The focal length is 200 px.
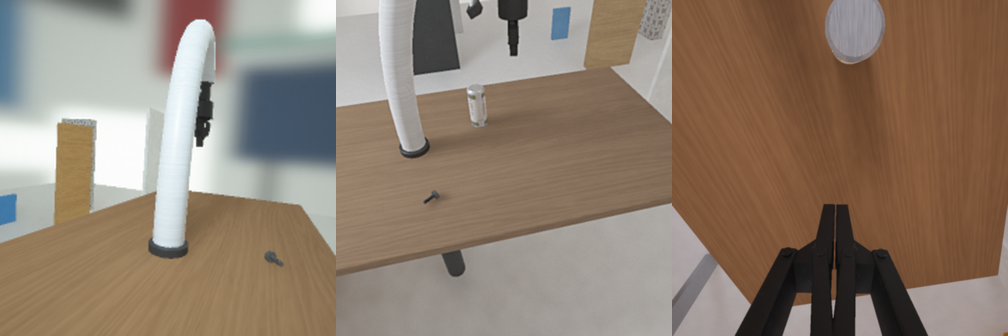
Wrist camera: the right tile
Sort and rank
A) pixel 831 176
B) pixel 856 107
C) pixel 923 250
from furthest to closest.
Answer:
pixel 923 250
pixel 831 176
pixel 856 107

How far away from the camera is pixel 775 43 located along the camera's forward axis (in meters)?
0.292

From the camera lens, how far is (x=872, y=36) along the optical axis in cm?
17.4

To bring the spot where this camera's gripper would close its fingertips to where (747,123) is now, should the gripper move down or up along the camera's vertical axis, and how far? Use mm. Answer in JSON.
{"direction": "up", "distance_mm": 110}

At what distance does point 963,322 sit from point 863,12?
9.613 feet

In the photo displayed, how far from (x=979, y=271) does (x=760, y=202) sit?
574 mm

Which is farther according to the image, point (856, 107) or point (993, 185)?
point (993, 185)

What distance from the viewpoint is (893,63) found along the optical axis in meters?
0.302

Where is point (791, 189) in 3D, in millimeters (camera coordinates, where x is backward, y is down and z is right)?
(-406, 45, -99)

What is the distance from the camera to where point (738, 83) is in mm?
316

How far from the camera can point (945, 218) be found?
17.20 inches

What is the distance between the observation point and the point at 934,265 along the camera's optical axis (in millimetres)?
504

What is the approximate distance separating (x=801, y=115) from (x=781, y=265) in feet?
0.947

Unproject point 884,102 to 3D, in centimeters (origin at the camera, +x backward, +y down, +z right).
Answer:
(-32.8, -10.8, 7.3)

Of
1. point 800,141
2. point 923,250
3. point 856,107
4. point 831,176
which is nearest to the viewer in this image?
point 856,107

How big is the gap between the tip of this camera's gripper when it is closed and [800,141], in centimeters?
25.1

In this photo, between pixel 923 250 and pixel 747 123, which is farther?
pixel 923 250

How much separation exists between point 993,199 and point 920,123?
9.49 inches

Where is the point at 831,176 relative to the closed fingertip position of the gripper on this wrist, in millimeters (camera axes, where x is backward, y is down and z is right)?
(-260, -16, -13)

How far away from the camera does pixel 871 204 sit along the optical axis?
0.421 m

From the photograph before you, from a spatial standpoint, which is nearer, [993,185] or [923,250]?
[993,185]

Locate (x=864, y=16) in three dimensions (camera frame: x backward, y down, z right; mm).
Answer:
(-168, -128, 21)

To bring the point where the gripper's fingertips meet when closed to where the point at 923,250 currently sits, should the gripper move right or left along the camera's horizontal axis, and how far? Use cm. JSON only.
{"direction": "right", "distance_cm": 20.6}

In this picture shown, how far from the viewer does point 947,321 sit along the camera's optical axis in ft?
6.877

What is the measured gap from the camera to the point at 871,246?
47.6cm

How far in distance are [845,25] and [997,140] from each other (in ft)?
1.120

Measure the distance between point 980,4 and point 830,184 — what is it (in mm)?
355
